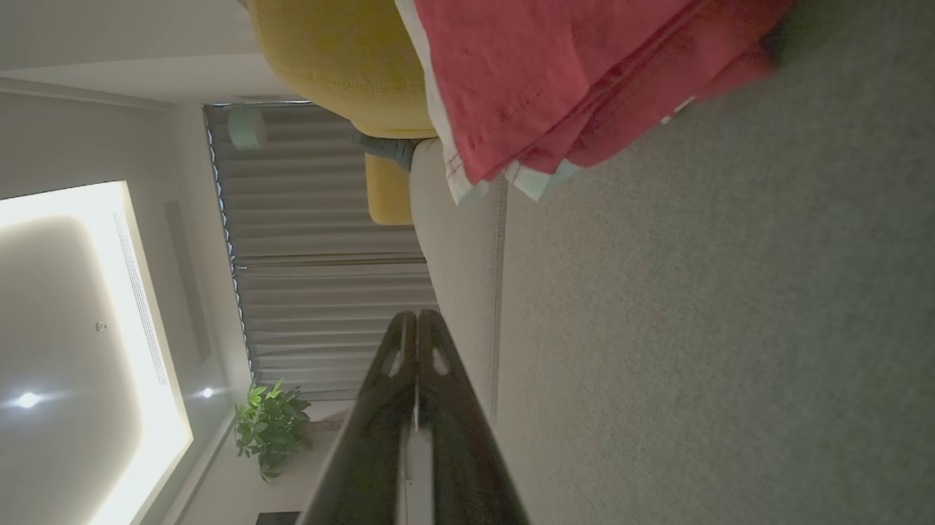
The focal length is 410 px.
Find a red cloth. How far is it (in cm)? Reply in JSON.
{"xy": [580, 45], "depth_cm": 11.9}
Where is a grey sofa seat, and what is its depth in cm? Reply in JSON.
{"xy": [705, 360], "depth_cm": 15.1}
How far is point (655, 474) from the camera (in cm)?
18.2
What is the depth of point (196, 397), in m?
3.825
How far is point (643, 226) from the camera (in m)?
0.181
